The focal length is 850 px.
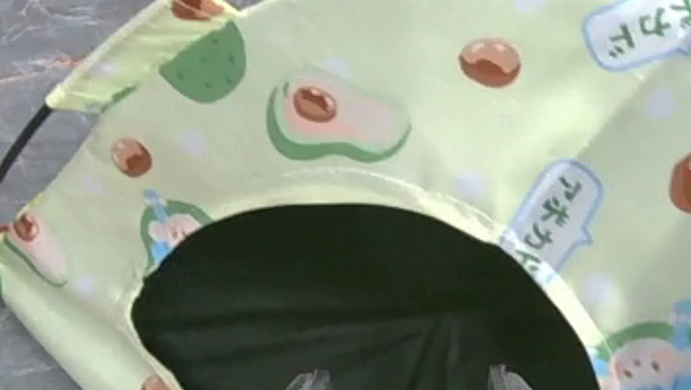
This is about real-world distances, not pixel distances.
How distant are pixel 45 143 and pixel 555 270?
11.56 inches

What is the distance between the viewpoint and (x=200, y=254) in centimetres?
31.5

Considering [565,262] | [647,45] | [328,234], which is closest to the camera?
[647,45]

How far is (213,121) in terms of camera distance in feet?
0.94

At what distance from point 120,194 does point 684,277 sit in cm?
19.9

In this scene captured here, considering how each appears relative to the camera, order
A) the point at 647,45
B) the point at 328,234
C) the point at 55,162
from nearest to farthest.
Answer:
1. the point at 647,45
2. the point at 328,234
3. the point at 55,162

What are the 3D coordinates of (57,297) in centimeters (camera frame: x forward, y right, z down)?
(35.7, -11.8, 4.3)

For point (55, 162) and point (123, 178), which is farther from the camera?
point (55, 162)

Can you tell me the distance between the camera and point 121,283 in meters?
0.33

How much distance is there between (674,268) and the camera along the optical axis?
0.23 metres

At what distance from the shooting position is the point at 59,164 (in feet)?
1.45

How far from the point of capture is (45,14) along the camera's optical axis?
492 mm

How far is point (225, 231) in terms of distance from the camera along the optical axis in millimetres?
306

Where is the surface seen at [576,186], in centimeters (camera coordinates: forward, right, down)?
(24.7, 6.9, -0.2)

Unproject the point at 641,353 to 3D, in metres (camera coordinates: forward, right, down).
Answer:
(0.242, 0.089, 0.047)

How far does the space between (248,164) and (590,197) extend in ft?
0.37

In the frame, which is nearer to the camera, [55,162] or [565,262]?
[565,262]

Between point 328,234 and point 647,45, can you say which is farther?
point 328,234

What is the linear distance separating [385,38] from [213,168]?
0.08 metres

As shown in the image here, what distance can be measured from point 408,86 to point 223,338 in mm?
139

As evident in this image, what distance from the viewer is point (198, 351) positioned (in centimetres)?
34.3

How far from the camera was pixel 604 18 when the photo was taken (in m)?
0.23

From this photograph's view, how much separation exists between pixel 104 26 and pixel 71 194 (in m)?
0.19
